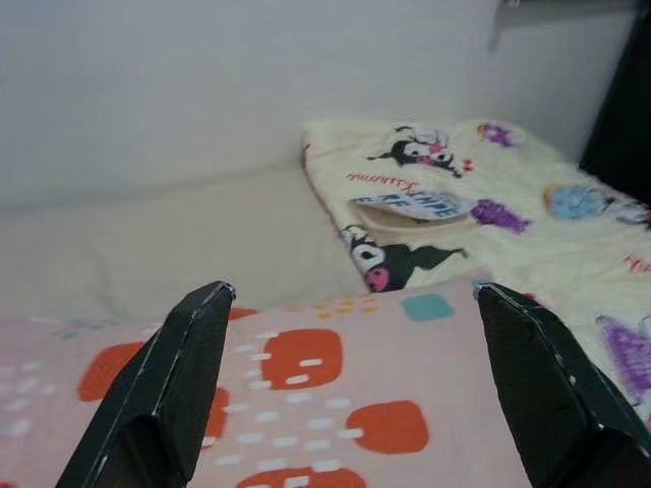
checking depth order, the spot at pixel (333, 321) or the spot at pixel (406, 201) nearer the camera? the spot at pixel (333, 321)
If I'm looking through this camera, how far away is the spot at pixel (440, 182)? Round it. ~85 centimeters
Of the spot at pixel (605, 195) and the spot at pixel (622, 372), which lies nearer to the camera? the spot at pixel (622, 372)
how far the spot at pixel (406, 201) from the spot at pixel (605, 195)
Round it. ~44 centimeters
Which has the larger distance to the camera, the spot at pixel (336, 84) or the spot at pixel (540, 390)? the spot at pixel (336, 84)
I'd like to know the distance between the spot at pixel (540, 390) and the spot at pixel (333, 321). Round it. ~31 centimeters
